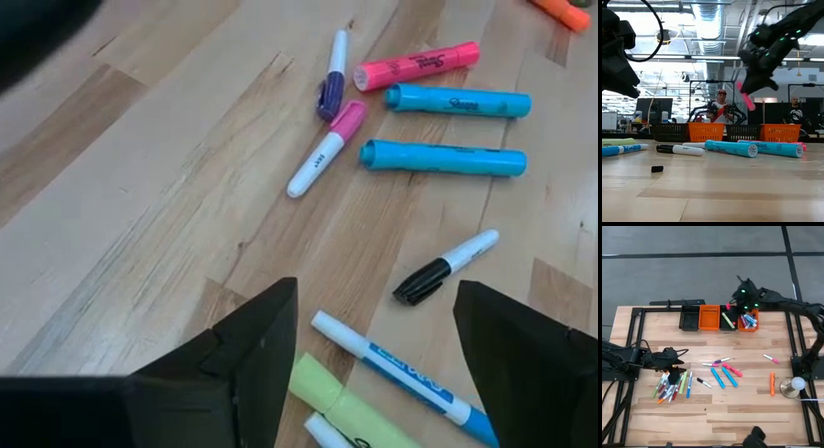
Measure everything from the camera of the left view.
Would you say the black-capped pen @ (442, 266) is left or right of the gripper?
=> right
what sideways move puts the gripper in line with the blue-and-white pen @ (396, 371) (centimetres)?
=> right by 1.6 cm
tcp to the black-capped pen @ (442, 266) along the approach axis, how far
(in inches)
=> 4.4 in
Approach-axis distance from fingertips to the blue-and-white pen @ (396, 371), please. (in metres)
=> 0.065 m
